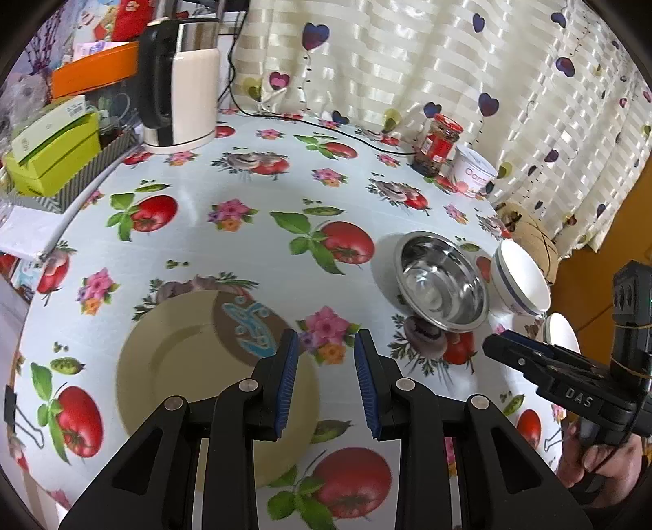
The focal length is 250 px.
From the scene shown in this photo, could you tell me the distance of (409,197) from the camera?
1.310 ft

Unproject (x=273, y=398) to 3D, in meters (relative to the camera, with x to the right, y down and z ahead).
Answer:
(-0.017, 0.041, 0.075)

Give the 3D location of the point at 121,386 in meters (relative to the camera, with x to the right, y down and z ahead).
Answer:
(-0.142, 0.079, 0.119)

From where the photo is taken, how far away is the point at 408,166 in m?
0.484

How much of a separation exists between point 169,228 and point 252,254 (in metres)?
0.108

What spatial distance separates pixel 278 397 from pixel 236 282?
17.0cm

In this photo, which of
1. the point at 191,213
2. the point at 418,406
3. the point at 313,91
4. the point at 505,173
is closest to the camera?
the point at 418,406

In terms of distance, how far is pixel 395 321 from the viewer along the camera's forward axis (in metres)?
0.246

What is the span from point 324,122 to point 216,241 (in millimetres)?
438

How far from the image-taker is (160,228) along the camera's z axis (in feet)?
0.791

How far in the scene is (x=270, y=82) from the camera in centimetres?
44.7

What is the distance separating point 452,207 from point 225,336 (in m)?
0.445

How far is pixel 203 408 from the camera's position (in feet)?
0.229

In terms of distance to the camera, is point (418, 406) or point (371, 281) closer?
point (418, 406)

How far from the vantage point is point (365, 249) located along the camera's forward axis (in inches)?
11.58

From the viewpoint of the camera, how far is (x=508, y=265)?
0.280 meters

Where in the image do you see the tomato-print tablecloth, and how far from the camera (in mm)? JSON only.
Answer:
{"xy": [253, 228], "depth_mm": 272}

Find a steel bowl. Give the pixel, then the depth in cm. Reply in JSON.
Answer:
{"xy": [442, 281], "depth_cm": 29.2}

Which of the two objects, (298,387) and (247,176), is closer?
(298,387)

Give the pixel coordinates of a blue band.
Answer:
[511,291]

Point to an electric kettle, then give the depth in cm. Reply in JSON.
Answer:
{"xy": [179, 82], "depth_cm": 24.1}
